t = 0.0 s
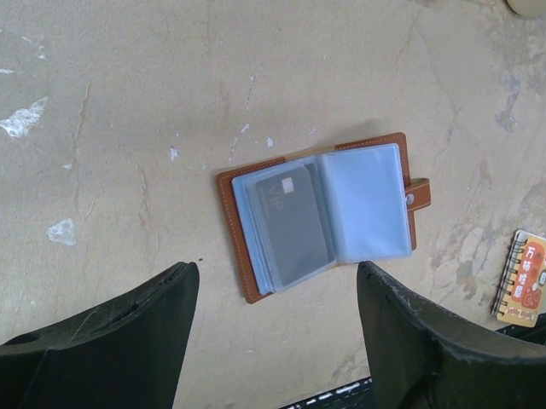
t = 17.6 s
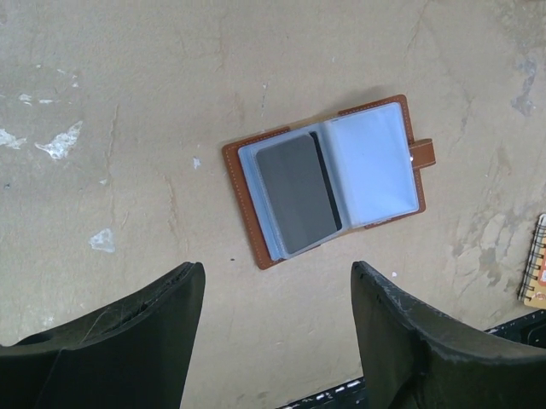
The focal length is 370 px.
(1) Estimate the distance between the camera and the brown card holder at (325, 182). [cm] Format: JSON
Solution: {"answer_cm": 29.6}
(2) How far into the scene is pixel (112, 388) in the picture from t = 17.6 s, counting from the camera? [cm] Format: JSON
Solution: {"answer_cm": 7.4}
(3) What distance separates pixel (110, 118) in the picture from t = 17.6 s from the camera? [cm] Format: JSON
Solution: {"answer_cm": 25.4}
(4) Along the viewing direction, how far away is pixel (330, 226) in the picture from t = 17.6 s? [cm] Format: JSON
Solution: {"answer_cm": 30.3}
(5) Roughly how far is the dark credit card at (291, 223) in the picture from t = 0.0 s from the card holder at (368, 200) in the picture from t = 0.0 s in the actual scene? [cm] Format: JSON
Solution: {"answer_cm": 6.5}
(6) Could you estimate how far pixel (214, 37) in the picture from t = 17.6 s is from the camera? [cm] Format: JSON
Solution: {"answer_cm": 26.7}
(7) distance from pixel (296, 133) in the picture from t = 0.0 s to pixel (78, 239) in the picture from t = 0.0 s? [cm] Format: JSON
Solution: {"answer_cm": 16.8}
